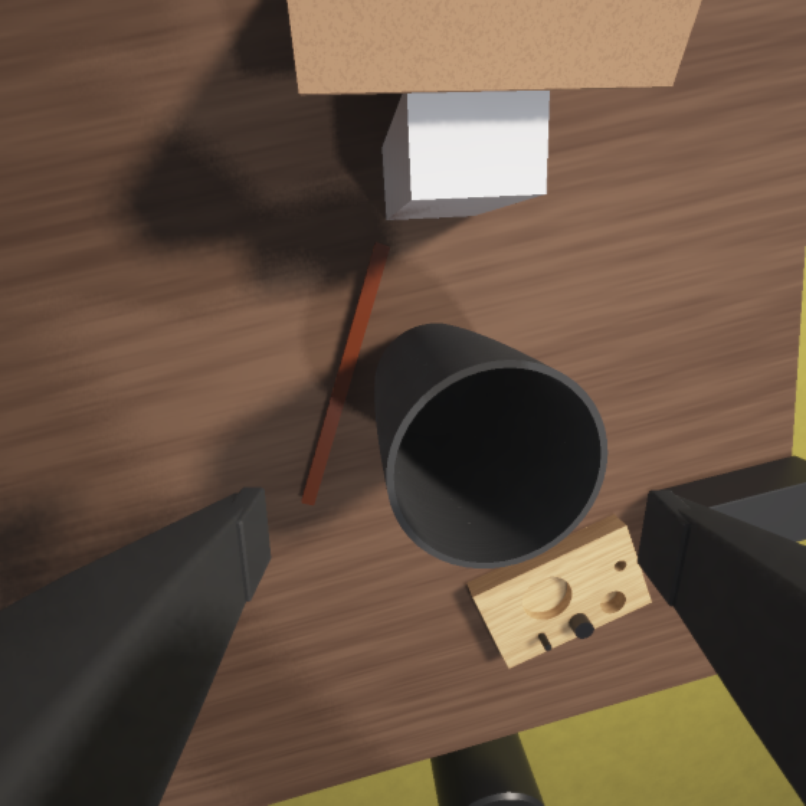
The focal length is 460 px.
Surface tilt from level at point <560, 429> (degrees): 89
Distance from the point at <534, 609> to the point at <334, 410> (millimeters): 208
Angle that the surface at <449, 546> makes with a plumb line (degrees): 0
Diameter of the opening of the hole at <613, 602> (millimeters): 20
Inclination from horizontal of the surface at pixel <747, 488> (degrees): 89
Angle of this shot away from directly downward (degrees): 19
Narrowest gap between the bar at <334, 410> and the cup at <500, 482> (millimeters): 13
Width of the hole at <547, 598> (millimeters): 36
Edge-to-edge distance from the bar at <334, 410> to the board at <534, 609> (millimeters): 126
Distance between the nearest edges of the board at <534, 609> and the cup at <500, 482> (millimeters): 109
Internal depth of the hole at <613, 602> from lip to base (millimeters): 11
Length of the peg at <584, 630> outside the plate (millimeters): 9
